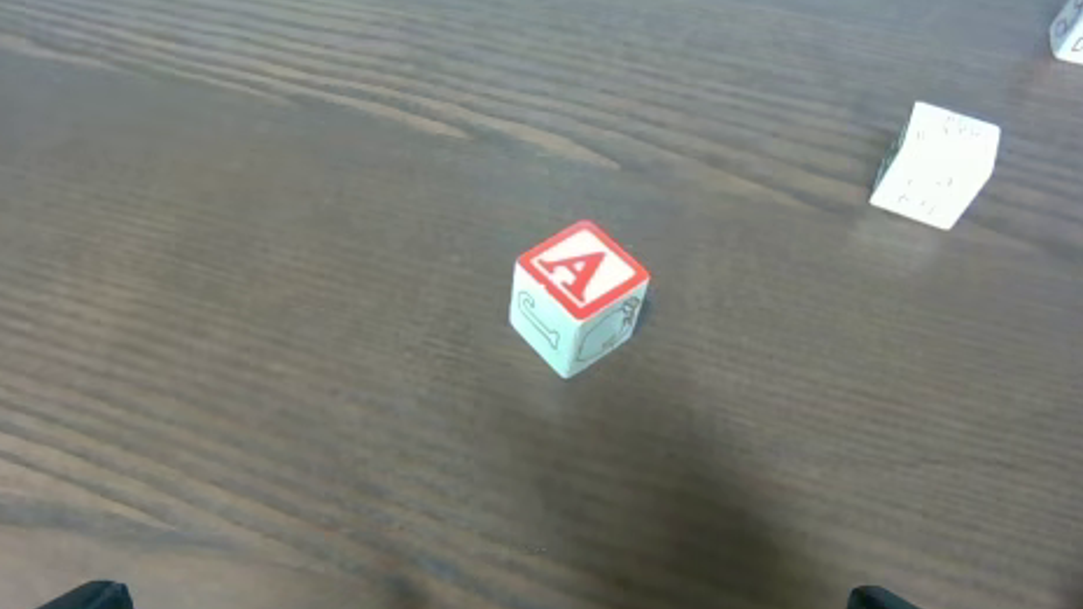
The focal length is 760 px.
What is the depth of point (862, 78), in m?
0.335
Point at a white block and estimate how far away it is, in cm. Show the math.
Pixel: (944, 155)
Opposite edges: (918, 221), (954, 112)
Size in pixels = sqrt((954 - 918)**2 + (221 - 112)**2) = 115 px
Real size ~ 4.0 cm
Distance from the camera = focal length * real size / size in pixels = 760 * 4.0 / 115 = 26.4 cm
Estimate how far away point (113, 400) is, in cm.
22.9
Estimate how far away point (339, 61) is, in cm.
32.9
